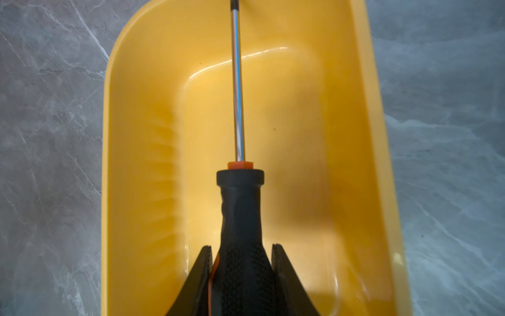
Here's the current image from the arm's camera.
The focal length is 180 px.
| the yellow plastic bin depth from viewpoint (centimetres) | 14.0 |
